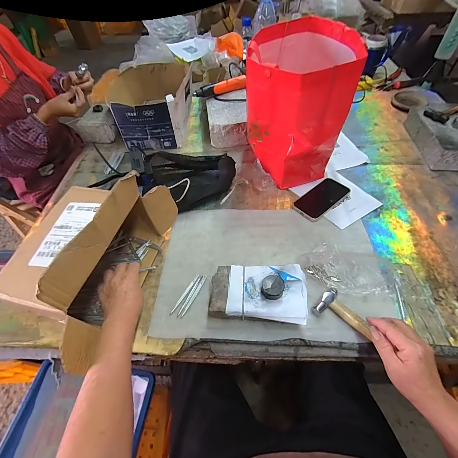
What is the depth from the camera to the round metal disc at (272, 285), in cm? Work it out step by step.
Opposite edges: (272, 274), (272, 300)
Actual size across the view ≈ 4.5 cm
Apparent size = 300 − 274 = 26 px
Focal length ≈ 250 px
Distance = focal length × actual size / apparent size = 250 × 4.5 / 26 = 43.3 cm
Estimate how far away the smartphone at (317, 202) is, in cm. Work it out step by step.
Opposite edges: (302, 215), (342, 184)
Actual size across the view ≈ 12.8 cm
Apparent size = √((342 − 302)² + (215 − 184)²) = 51 px
Distance = focal length × actual size / apparent size = 250 × 12.8 / 51 = 62.7 cm
